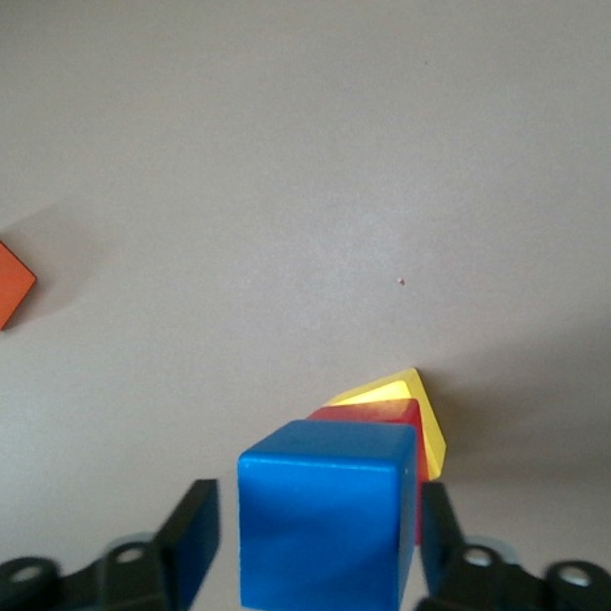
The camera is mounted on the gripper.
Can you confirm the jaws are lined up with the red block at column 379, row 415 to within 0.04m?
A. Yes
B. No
A
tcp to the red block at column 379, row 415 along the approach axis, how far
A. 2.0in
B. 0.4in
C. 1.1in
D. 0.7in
A
